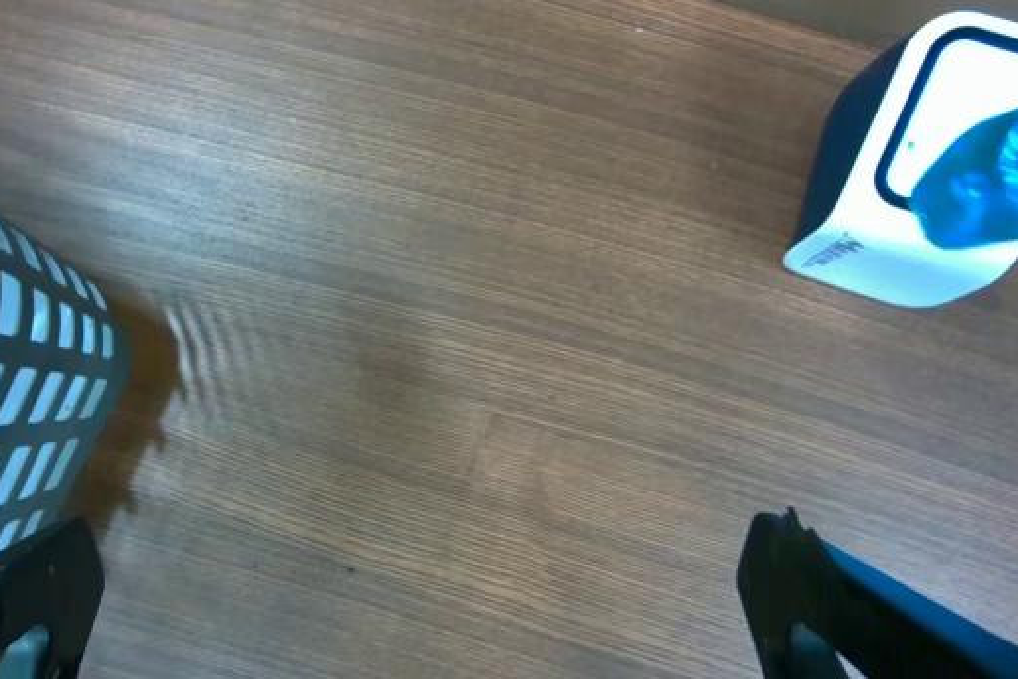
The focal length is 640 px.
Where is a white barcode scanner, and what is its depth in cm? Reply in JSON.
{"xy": [967, 70], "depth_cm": 29.5}
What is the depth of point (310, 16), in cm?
39.5
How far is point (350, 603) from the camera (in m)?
0.341
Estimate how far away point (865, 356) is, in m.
0.359
